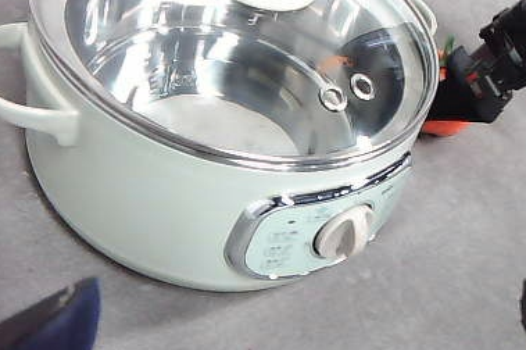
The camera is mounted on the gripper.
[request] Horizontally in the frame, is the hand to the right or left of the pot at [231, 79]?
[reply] right
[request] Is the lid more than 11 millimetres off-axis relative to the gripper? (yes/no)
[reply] Yes.
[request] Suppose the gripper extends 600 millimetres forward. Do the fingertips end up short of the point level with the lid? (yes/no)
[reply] No.
